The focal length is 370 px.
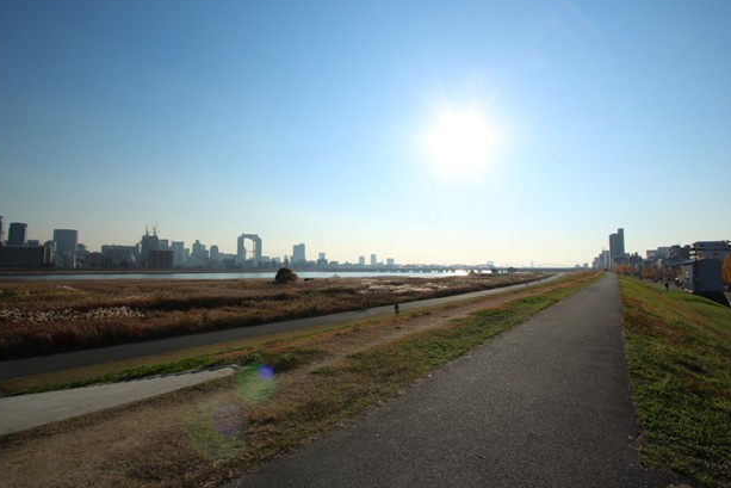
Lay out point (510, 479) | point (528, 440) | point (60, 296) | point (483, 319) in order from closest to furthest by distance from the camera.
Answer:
point (510, 479), point (528, 440), point (483, 319), point (60, 296)

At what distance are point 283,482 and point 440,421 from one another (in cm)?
329

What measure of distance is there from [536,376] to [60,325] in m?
28.1

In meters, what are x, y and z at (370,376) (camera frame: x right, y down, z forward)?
(0.14, 3.71, 10.19)

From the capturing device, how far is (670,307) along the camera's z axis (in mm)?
35148

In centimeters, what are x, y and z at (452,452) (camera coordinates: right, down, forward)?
(141, 339, 587)

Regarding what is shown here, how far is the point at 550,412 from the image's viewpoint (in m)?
7.49

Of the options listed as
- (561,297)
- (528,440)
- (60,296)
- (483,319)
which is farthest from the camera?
(60,296)

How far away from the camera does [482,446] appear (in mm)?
6043

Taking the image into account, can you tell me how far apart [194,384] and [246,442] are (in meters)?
5.34

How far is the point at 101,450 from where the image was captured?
6.46 meters

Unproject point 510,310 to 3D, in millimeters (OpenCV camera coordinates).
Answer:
(10045, 4656, 25058)

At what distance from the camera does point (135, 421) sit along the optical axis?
25.6 ft

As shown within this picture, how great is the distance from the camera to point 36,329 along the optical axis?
22.4 metres

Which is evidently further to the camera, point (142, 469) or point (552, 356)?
point (552, 356)

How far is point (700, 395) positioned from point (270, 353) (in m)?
12.7

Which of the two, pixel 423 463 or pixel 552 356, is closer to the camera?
pixel 423 463

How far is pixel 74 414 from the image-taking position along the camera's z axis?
9075mm

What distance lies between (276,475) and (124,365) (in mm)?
15734

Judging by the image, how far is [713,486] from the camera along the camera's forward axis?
478cm

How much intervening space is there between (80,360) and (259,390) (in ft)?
50.9

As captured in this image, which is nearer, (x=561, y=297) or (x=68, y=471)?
(x=68, y=471)

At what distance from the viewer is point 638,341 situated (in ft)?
46.4
